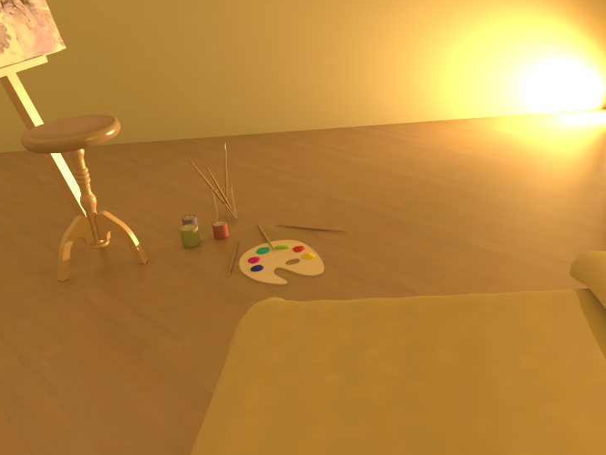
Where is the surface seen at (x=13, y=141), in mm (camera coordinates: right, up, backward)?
(-1778, 527, -4614)

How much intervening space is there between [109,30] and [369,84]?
151 centimetres

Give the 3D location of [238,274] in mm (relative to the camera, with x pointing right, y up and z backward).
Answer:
(-233, -172, -2704)

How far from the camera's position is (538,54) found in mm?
4032

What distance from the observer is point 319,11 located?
13.4 feet

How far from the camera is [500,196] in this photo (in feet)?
10.2

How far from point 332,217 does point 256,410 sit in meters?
1.88

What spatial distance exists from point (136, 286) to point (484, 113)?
2.37 metres

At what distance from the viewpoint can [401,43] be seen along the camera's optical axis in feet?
13.4

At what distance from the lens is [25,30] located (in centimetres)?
309

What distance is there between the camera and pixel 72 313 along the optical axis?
258 centimetres

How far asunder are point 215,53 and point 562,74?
1949mm

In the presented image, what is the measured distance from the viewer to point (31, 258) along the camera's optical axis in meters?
3.06

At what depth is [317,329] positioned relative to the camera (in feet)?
4.82

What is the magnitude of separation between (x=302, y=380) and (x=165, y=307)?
1305 mm

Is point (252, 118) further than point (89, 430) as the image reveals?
Yes

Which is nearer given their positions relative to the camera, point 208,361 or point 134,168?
point 208,361

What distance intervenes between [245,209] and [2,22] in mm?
1233

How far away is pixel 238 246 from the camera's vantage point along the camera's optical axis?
294cm

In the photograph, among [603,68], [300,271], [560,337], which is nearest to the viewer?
[560,337]

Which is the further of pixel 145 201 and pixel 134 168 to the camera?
pixel 134 168

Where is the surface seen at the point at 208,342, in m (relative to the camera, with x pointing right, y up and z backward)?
(-0.29, -0.35, -2.29)

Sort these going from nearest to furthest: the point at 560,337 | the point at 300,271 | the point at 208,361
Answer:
the point at 560,337 < the point at 208,361 < the point at 300,271
